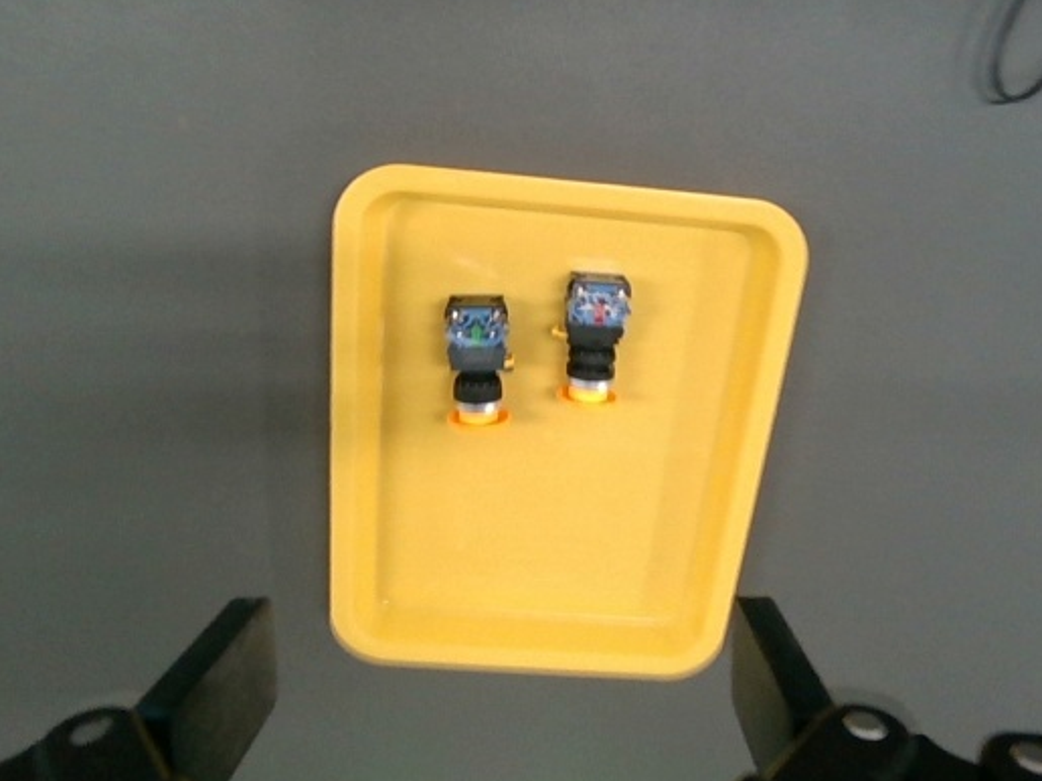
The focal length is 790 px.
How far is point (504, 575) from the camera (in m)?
0.542
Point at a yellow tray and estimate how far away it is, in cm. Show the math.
Position in the image: (567, 537)
Edge pixels: (333, 409), (767, 440)
Span in the image = sqrt((767 - 333)^2 + (440 - 409)^2) = 435 px
Actual span: about 26.5 cm
Distance from the camera = focal length * actual span / span in the image = 790 * 26.5 / 435 = 48.1 cm
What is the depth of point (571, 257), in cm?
46.7
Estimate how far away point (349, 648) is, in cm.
56.0
